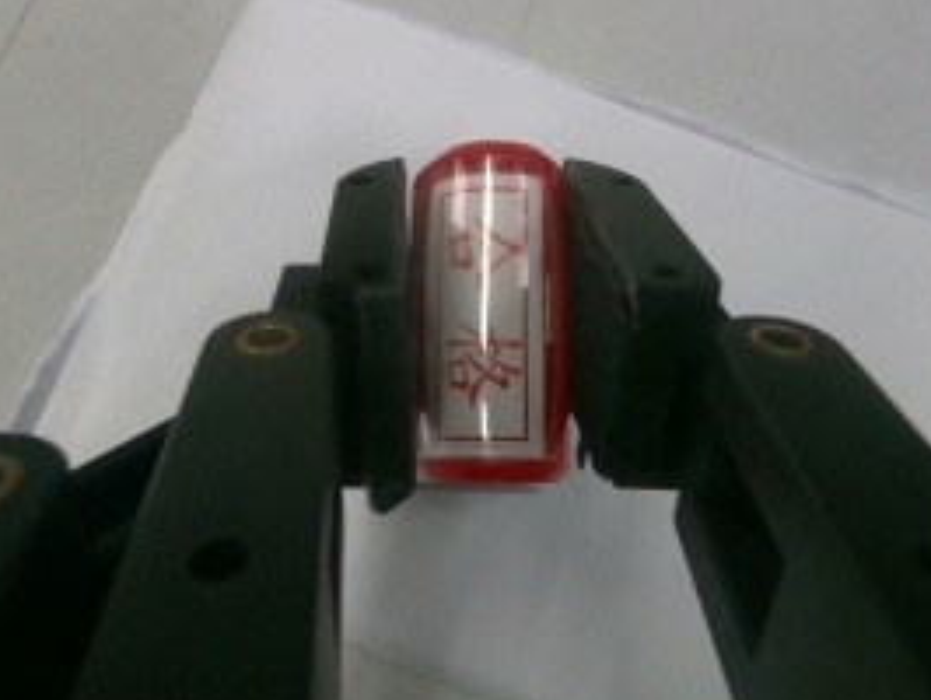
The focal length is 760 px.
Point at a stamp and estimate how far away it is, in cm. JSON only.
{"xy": [488, 316], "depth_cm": 10.3}
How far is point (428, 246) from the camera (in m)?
0.107
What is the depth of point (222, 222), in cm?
13.7
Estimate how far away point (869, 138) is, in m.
0.149
